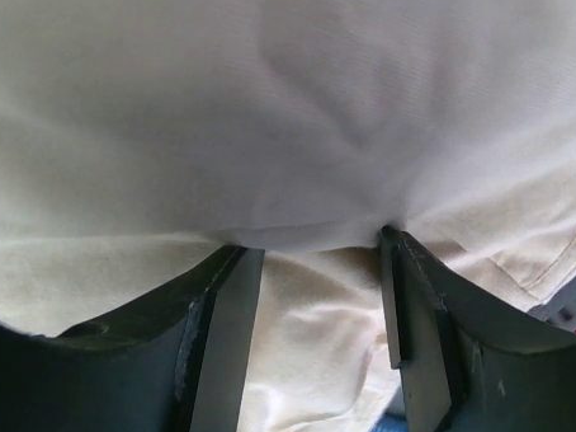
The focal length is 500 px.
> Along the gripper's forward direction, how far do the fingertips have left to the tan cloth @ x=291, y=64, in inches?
0.7 inches.
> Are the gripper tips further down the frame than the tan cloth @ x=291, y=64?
Yes.
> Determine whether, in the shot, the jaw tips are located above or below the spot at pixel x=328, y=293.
Above.
